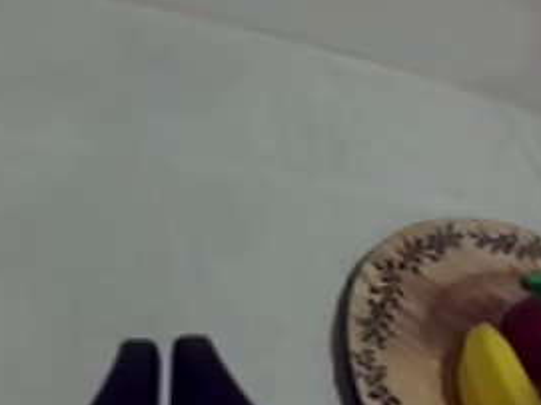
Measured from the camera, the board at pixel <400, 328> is 436 millimetres away.
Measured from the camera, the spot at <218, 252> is 443 millimetres away.
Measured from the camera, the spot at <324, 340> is 417 millimetres away.
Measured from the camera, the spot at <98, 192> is 449 millimetres away.
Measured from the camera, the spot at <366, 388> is 384 millimetres away.
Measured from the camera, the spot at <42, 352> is 339 millimetres away.
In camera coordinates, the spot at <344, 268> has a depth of 472 millimetres.
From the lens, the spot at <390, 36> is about 733 millimetres away.
